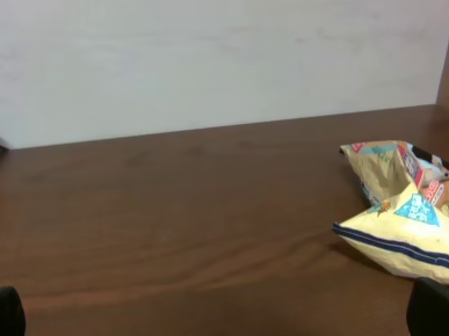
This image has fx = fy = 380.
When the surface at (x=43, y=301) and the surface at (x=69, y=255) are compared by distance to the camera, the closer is the surface at (x=43, y=301).
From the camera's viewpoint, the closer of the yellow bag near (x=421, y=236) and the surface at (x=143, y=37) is the yellow bag near (x=421, y=236).
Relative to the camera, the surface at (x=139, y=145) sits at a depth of 56 cm.
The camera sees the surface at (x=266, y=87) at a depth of 60 cm.
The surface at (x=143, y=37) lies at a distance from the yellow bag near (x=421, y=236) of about 42 cm.
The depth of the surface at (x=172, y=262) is 34 cm.
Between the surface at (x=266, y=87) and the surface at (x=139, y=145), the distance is 22 cm.
